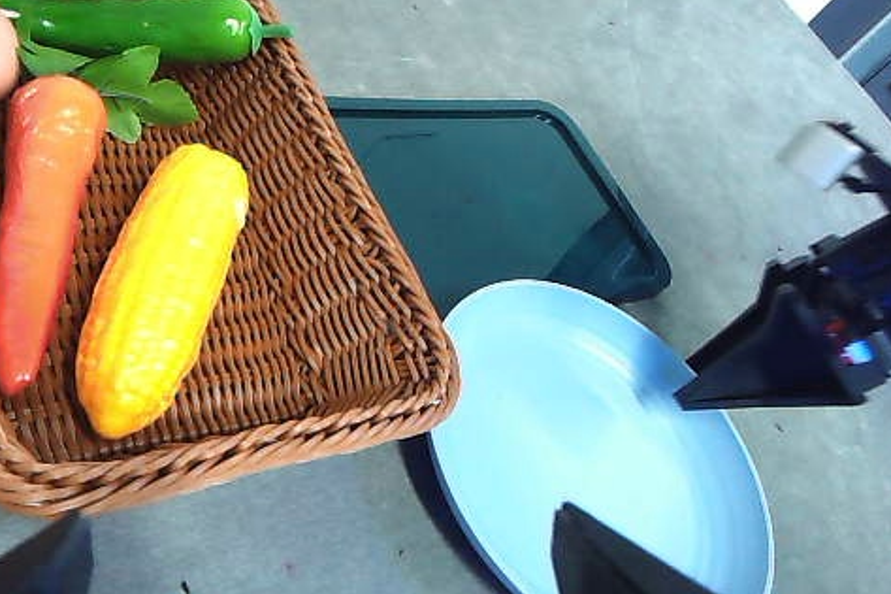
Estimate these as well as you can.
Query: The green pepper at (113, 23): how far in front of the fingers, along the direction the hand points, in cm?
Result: 32.1 centimeters
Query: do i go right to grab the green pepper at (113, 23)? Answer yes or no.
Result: no
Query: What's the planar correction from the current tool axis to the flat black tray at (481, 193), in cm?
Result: 9.6 centimeters right, then 3.8 centimeters down
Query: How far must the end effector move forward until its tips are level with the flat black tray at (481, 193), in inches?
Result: 16.7 inches
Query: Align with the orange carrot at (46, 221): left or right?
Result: left
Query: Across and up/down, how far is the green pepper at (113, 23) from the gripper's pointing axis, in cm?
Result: 10.0 centimeters left, then 6.3 centimeters up
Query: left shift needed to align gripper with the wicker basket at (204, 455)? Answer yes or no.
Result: yes
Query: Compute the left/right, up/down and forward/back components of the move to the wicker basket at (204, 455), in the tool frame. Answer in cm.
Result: 4.0 centimeters left, then 6.6 centimeters down, then 14.0 centimeters forward
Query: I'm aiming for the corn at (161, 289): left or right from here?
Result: left
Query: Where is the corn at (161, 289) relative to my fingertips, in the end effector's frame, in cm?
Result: 6.2 centimeters left, then 2.8 centimeters down, then 19.9 centimeters forward
